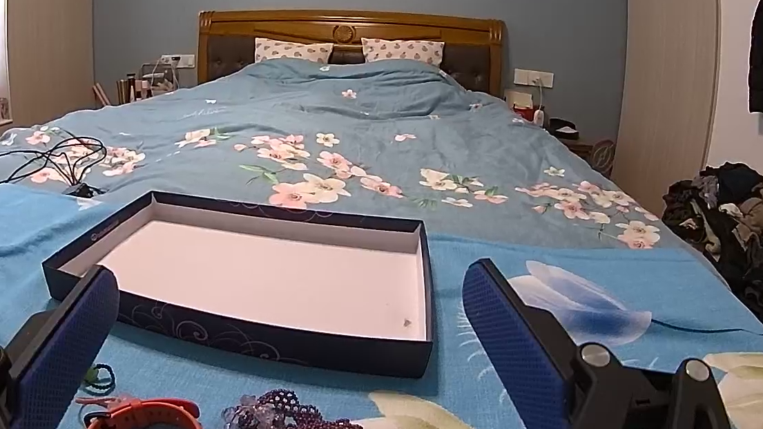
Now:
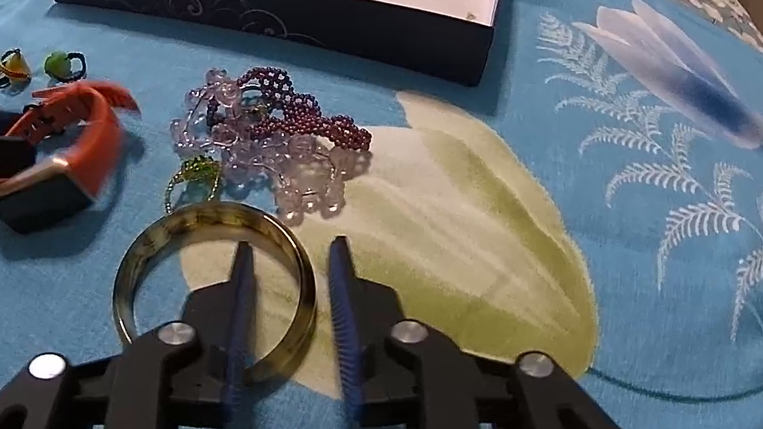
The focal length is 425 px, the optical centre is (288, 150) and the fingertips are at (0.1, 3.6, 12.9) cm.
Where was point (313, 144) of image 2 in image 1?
out of view
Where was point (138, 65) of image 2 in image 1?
[161, 381]
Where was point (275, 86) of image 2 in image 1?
[285, 401]
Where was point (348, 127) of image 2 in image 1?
[347, 425]
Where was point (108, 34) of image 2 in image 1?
[123, 347]
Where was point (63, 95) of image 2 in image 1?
[128, 408]
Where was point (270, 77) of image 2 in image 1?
[280, 395]
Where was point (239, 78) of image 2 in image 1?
[258, 398]
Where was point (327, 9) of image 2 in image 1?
[311, 342]
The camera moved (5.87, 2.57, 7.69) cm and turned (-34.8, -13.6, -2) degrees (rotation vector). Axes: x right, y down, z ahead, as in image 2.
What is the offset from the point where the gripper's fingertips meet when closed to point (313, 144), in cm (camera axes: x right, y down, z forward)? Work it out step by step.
Same point in image 1: out of view, so can't triangulate
Depth ≈ 15.7 cm
Right of the camera = (x - centre x) × depth / focal length = (313 - 288) × 15.7 / 425 = 0.9 cm
Down from the camera = (y - centre y) × depth / focal length = (144 - 150) × 15.7 / 425 = -0.2 cm
From the fingertips = (right, down, depth) - fingertips = (0.9, -0.2, 15.7) - (0.1, 3.6, 12.9) = (0.8, -3.8, 2.8) cm
Would closing now pinch that exact spot? no
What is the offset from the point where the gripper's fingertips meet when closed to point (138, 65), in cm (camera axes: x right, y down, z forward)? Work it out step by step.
Same point in image 1: (161, 381)
Lens distortion: too large to triangulate
Depth ≈ 20.7 cm
Right of the camera ≈ -7.8 cm
Down from the camera ≈ -4.4 cm
From the fingertips = (right, down, depth) - fingertips = (-7.8, -4.4, 20.7) - (0.1, 3.6, 12.9) = (-7.9, -8.0, 7.8) cm
Would closing now pinch that exact spot? no
